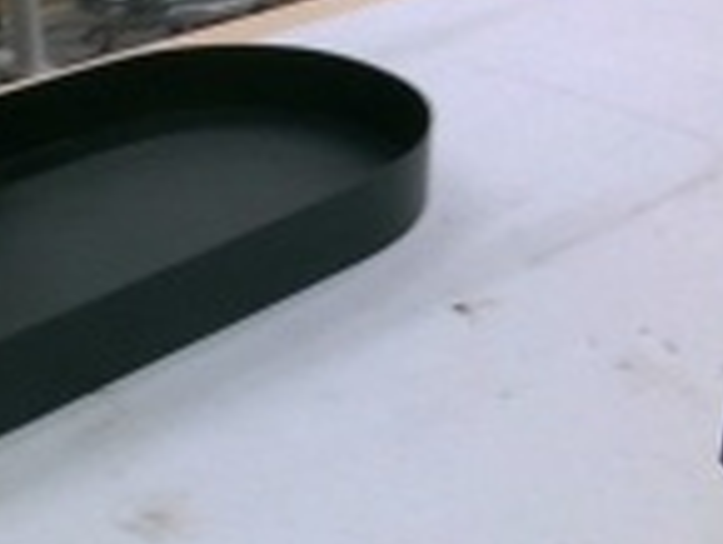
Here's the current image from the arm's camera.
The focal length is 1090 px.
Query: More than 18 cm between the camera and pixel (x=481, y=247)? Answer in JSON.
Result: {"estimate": true}
